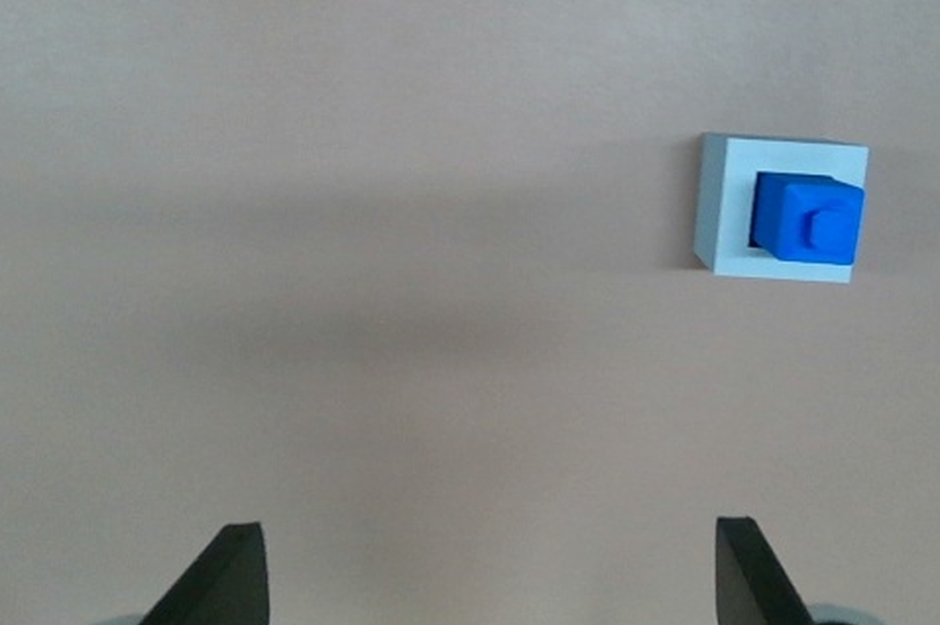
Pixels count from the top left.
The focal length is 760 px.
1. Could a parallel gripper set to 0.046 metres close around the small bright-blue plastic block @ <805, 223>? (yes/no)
no
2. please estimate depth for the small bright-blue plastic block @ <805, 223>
452 millimetres
